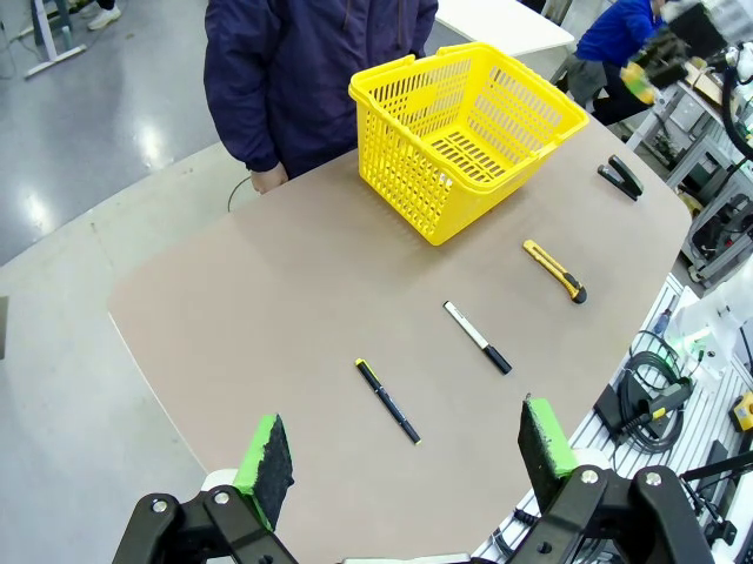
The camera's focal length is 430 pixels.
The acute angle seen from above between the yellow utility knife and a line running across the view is 50 deg.
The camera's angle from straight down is 32 deg.
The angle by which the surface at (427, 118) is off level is 84 deg.
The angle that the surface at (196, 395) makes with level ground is 0 deg.
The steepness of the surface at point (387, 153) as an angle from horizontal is 83 deg.
